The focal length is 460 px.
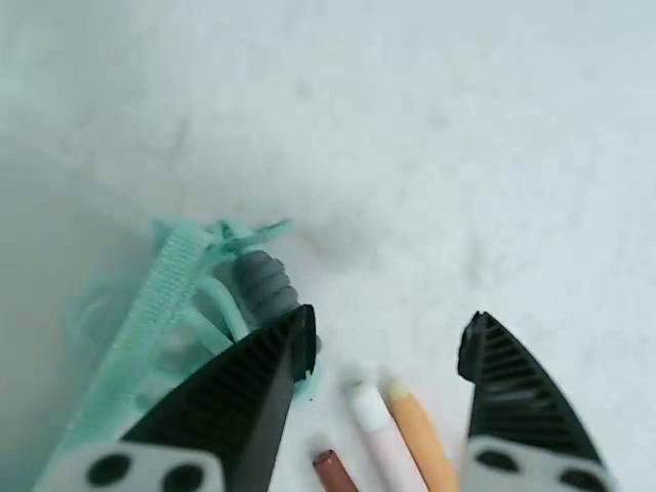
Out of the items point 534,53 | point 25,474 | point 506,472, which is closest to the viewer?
point 506,472

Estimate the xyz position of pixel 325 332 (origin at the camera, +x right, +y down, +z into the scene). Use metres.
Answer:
(-0.005, 0.032, 0.171)

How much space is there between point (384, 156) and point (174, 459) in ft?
0.449

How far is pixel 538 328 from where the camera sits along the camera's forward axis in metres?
0.184

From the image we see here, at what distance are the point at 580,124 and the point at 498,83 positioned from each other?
40mm

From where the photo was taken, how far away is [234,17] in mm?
182

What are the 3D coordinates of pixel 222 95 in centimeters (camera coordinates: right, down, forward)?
(-4.4, -5.7, 17.7)

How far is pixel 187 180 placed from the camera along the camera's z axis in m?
0.171

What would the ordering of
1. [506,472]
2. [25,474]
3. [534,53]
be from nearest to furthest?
1. [506,472]
2. [25,474]
3. [534,53]

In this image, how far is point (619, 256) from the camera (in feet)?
0.633

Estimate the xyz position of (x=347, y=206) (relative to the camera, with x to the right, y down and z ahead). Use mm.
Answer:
(3, -15, 179)

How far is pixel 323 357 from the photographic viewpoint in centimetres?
16.9

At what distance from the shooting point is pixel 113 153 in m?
0.167

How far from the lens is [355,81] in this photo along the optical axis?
0.186 m

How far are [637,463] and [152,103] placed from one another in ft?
0.765

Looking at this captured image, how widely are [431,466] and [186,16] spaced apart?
7.44 inches

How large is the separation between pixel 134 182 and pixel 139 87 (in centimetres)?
3.6

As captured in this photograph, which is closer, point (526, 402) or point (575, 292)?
point (526, 402)

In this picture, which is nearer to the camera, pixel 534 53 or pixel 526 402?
pixel 526 402

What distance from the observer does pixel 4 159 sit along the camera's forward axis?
0.160 meters

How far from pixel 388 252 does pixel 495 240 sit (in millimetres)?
44

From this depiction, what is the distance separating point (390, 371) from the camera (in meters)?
0.172

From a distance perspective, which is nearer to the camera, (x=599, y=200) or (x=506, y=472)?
(x=506, y=472)
